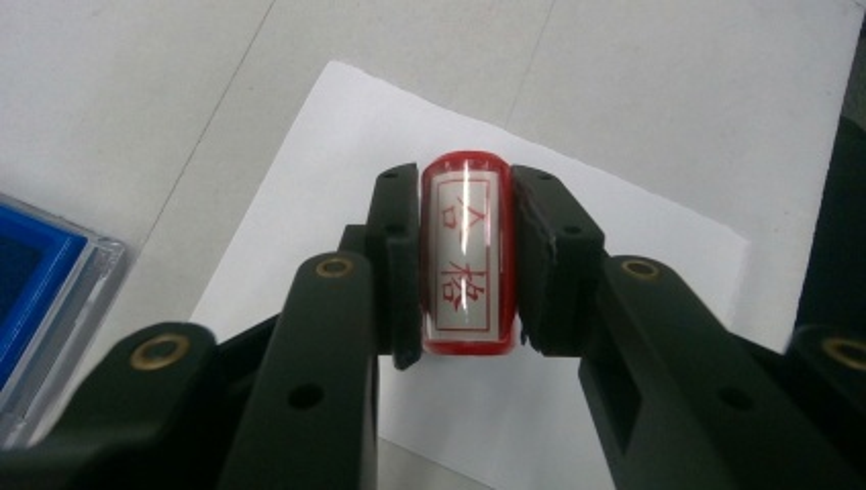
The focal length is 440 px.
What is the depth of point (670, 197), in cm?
14.5
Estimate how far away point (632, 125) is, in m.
0.149
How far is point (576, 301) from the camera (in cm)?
8.6
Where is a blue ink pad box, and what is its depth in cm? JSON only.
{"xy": [62, 262], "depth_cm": 11.9}
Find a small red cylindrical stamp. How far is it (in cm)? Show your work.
Position in the image: (466, 235)
Edges: (467, 152), (467, 354)
Apparent size = 354 - 152 = 202 px
True size ~ 4.7 cm
Distance = focal length * true size / apparent size = 440 * 4.7 / 202 = 10.2 cm
